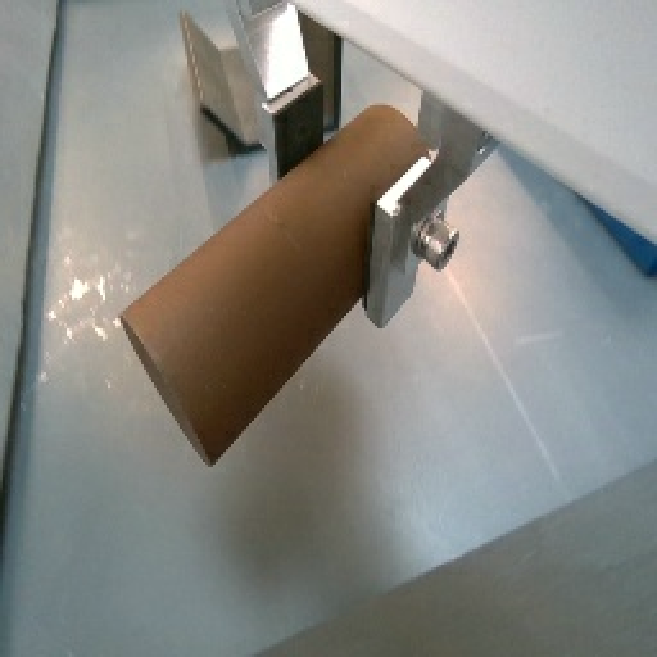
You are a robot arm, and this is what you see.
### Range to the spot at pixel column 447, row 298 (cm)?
24.3 centimeters

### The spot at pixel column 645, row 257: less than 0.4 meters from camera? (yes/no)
yes

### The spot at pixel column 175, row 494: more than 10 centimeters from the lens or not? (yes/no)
yes

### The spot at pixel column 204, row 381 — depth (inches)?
4.3 inches

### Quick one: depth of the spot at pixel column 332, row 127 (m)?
0.318 meters

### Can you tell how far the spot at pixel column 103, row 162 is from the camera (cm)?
30.4 centimeters

